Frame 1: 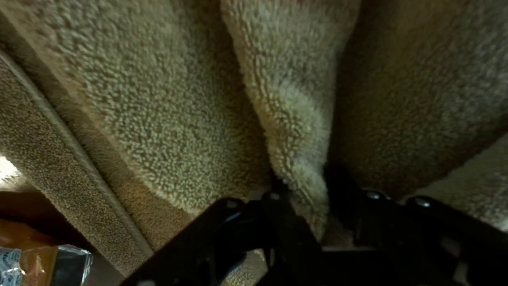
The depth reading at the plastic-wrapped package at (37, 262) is 26.3 cm.
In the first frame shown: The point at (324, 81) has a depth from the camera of 12.7 cm.
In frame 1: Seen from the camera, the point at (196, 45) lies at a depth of 13.6 cm.
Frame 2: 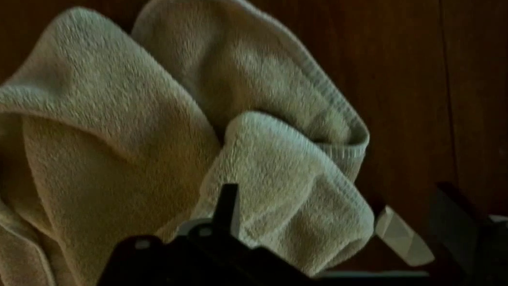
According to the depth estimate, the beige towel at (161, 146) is 32.2 cm from the camera.
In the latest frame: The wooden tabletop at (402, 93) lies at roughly 30.6 cm from the camera.
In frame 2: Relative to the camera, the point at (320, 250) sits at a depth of 32.9 cm.
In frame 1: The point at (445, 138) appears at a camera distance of 13.0 cm.
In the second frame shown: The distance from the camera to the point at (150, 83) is 30.5 cm.
